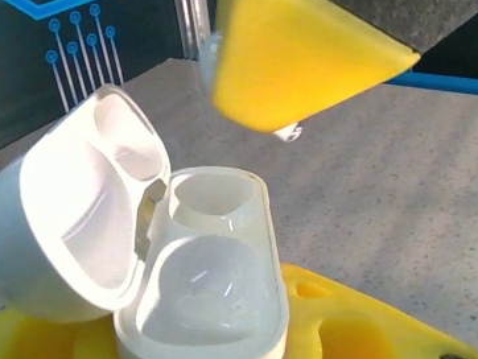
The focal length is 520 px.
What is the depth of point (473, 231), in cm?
39.4
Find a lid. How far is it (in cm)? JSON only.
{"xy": [85, 188], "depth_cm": 6.7}
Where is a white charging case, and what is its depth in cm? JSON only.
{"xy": [91, 228], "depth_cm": 6.3}
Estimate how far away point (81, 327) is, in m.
0.066
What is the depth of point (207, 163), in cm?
54.9
